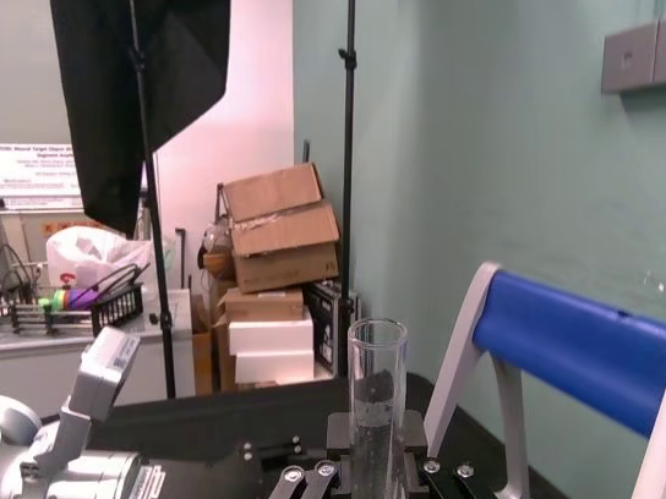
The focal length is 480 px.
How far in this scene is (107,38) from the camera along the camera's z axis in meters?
1.05

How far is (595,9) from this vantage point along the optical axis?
78.5 cm

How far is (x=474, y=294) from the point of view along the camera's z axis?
0.44 meters

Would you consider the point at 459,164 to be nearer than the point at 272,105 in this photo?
Yes

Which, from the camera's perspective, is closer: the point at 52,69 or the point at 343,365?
the point at 343,365

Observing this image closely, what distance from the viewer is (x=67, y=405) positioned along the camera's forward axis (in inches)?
11.40

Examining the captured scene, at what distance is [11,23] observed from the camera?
95.40 inches

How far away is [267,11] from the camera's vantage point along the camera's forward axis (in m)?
2.57

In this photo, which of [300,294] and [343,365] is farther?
[300,294]

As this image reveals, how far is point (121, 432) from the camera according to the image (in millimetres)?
654

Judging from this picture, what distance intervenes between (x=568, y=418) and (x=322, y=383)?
0.46 metres

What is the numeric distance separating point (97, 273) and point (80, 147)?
0.42m

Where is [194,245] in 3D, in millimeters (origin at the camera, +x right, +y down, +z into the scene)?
(-758, -23, 2658)

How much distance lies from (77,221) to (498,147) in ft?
4.53

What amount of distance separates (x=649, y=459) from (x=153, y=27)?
1216mm

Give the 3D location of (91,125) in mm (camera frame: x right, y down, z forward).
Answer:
(-517, -266, 1044)

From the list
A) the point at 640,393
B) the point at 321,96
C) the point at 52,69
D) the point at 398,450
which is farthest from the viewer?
the point at 52,69

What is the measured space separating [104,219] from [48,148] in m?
1.77

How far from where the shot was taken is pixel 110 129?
106.8 cm

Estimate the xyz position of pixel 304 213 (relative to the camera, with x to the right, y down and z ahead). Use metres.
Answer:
(-0.109, -0.137, 1.854)

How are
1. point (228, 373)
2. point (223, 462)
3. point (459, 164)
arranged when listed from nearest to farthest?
point (223, 462) → point (459, 164) → point (228, 373)

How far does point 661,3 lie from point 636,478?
0.72 meters

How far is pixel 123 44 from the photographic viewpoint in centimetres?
106.9
